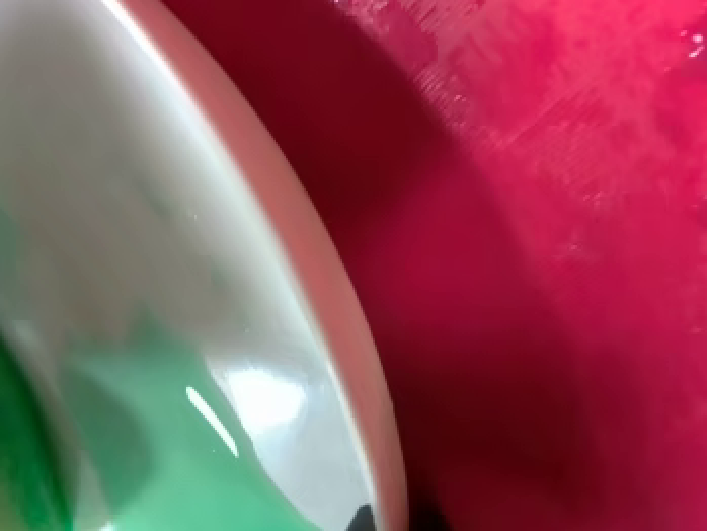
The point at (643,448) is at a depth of 7.5 cm.
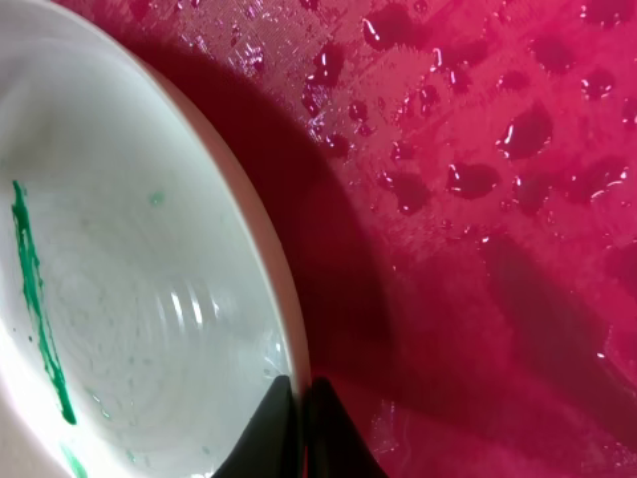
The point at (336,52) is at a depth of 8.7 cm.
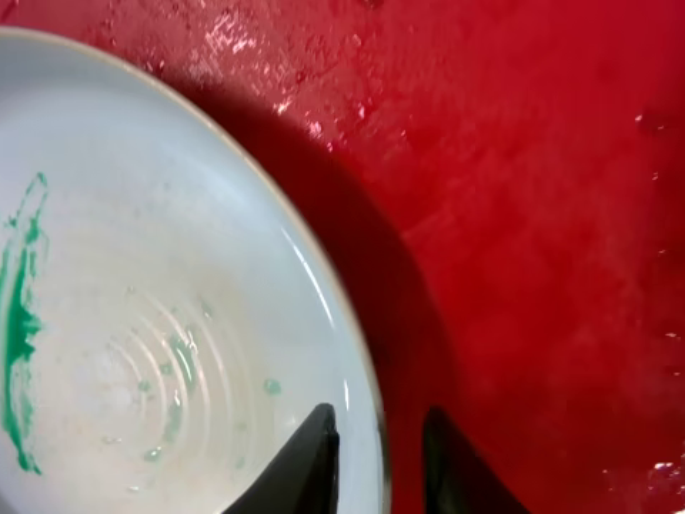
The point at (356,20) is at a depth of 9.8 cm.
